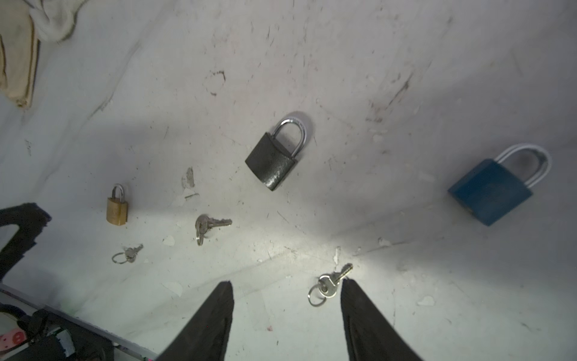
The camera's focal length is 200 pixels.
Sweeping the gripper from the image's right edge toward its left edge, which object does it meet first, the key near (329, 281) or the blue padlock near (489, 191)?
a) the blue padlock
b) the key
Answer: a
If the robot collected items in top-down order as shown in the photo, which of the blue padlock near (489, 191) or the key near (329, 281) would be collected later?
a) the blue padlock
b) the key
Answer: b
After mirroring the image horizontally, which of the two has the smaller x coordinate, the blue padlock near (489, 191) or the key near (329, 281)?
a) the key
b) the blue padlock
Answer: b
